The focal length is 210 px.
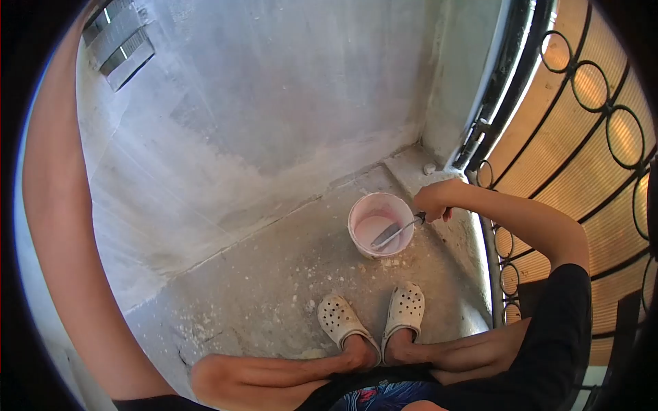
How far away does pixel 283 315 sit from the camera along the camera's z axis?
604 mm

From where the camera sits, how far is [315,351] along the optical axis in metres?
0.56

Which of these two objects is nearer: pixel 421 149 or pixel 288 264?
pixel 288 264

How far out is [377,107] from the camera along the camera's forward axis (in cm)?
51.3

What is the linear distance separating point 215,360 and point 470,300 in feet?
2.40

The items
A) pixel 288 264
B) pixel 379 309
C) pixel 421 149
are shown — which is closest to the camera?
pixel 379 309

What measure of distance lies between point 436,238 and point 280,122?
0.58m

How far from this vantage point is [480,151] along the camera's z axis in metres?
0.55

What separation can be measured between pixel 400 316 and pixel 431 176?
48.5 centimetres

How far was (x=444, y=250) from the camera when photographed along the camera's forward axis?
2.030ft

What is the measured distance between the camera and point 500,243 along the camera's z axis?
19.68 inches

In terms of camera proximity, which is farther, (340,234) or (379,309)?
(340,234)

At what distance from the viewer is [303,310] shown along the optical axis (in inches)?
23.99

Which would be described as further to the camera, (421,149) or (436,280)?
(421,149)

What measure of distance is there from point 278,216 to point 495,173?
0.72 metres

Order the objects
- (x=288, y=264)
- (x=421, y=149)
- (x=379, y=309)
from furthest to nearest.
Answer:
(x=421, y=149), (x=288, y=264), (x=379, y=309)

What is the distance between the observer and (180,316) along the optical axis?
60.7 cm

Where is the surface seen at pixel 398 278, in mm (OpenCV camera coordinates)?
(184, 220, 620)

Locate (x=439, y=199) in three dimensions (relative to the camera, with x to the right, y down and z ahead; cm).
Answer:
(17.6, -1.6, 34.4)

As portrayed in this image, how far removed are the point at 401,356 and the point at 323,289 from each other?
315mm

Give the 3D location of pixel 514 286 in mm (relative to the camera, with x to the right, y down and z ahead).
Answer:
(470, 210, 397)

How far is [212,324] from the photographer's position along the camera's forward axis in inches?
23.52

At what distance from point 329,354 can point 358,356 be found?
13.7 centimetres
